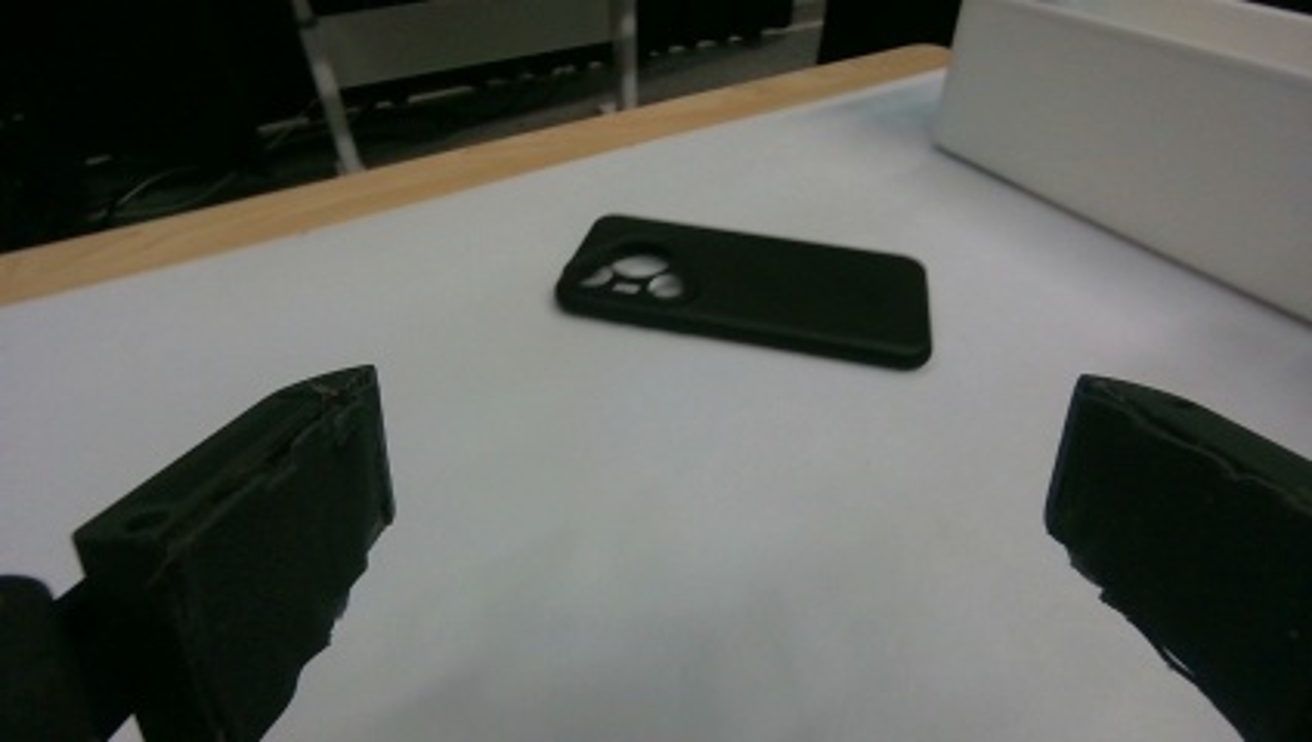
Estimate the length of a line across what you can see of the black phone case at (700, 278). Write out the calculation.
True span ≈ 15.9 cm
Edge pixels: (575, 258), (926, 316)
Span in pixels = sqrt((926 - 575)^2 + (316 - 258)^2) = 356 px
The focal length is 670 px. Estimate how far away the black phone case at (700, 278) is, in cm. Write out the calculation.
Depth = focal length * true span / span in pixels = 670 * 15.9 / 356 = 29.9 cm
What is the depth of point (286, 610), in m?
0.07
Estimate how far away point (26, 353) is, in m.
0.28
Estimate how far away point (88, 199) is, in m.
1.52
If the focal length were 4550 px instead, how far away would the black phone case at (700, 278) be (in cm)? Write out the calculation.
Depth = focal length * true span / span in pixels = 4550 * 15.9 / 356 = 203.2 cm
